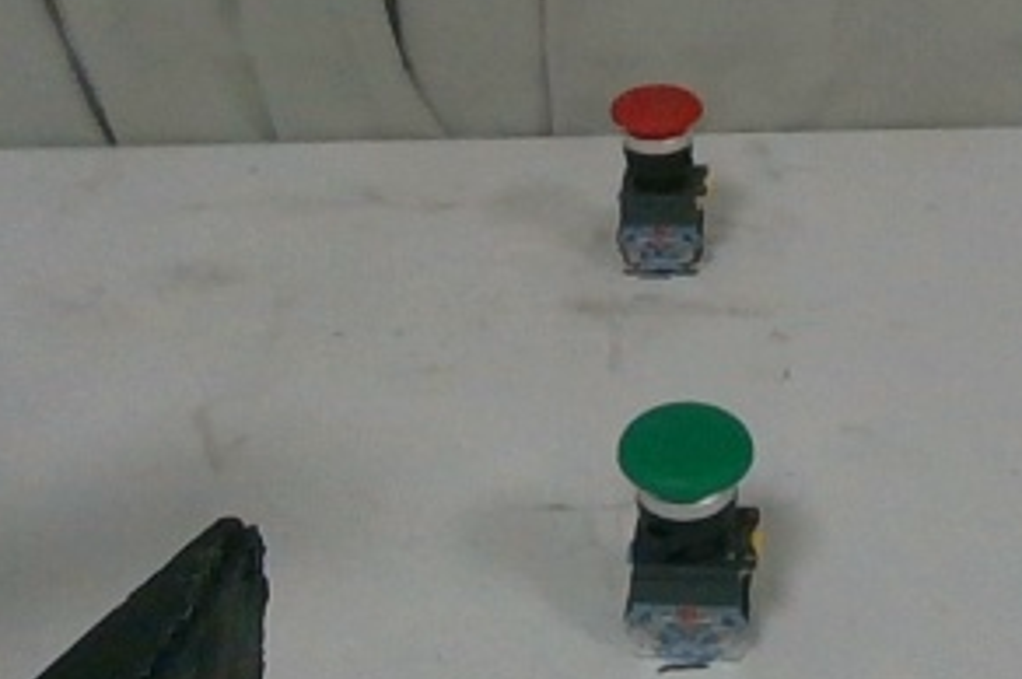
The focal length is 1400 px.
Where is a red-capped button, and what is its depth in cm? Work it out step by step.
Pixel: (649, 110)
Edges: (614, 112), (701, 112)
Apparent size = 701 - 614 = 87 px
True size ≈ 3.6 cm
Depth = focal length · true size / apparent size = 1400 · 3.6 / 87 = 57.9 cm
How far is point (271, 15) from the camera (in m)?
0.670
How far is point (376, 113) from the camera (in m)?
0.712
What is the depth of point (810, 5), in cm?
66.7
